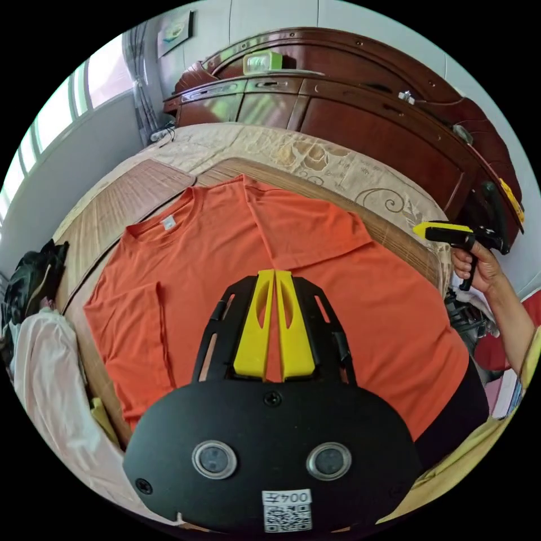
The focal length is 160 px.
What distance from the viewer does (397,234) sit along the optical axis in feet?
1.102

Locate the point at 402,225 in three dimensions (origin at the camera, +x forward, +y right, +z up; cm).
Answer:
(34.5, 36.5, 14.3)

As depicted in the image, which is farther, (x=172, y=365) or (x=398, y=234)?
(x=398, y=234)

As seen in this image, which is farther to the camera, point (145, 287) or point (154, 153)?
point (154, 153)

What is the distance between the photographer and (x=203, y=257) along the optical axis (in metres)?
0.296

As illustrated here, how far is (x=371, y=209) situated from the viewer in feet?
1.227

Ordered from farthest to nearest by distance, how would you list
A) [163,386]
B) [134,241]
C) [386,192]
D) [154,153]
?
1. [154,153]
2. [386,192]
3. [134,241]
4. [163,386]

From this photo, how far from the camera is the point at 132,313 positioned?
23.8 cm

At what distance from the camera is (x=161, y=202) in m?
0.381

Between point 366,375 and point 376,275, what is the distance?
0.621 feet

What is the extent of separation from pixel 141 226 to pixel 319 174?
0.536 meters

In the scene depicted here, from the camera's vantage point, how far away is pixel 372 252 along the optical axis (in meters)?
0.308

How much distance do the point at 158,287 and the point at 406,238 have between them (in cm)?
59.9

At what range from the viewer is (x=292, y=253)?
0.999 feet

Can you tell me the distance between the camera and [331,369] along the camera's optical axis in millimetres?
60

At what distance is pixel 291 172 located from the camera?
44.5cm

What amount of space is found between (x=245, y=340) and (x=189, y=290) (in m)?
0.238

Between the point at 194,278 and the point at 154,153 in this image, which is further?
the point at 154,153

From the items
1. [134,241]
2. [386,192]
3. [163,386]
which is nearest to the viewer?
[163,386]

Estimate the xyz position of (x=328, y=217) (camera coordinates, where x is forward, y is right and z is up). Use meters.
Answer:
(0.332, 0.126, 0.131)

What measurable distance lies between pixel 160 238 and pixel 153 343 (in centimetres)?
23.5

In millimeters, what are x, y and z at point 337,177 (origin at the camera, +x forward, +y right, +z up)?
(408, 199, 300)

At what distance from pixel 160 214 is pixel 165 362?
0.359m
